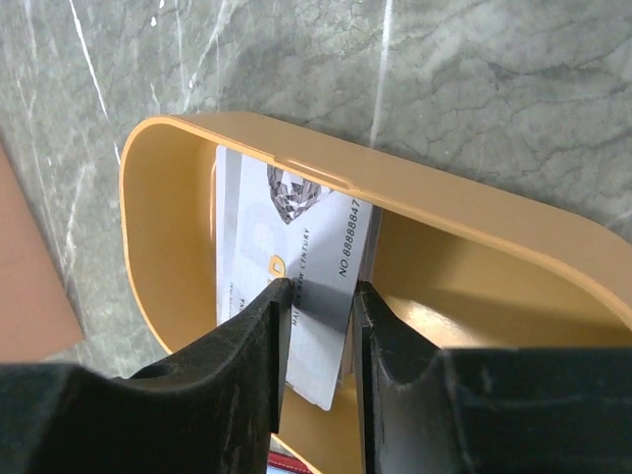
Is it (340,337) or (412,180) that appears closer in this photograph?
(412,180)

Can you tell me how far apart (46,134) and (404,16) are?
0.934ft

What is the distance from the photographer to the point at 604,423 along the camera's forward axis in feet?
0.097

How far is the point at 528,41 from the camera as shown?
0.110 meters

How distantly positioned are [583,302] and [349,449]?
9.5 centimetres

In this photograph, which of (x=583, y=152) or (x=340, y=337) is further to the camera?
(x=340, y=337)

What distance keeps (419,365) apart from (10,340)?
1.241 feet

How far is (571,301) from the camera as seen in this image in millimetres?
118

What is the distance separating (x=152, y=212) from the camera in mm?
185

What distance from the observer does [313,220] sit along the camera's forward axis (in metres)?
0.140

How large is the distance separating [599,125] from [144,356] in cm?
30.8

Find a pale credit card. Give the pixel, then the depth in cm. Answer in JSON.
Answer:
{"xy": [293, 227], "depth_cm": 14.6}

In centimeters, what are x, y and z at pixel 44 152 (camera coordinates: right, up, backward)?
(-19.6, 6.1, -32.8)

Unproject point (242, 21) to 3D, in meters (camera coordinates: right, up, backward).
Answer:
(-0.028, 0.083, -0.171)

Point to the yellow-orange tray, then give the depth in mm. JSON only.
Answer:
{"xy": [503, 212], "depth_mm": 102}

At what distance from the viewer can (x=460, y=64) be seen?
0.123m

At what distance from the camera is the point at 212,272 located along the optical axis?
8.28 inches

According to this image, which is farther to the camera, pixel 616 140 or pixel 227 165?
pixel 227 165

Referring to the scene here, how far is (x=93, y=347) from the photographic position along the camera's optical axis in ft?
1.245
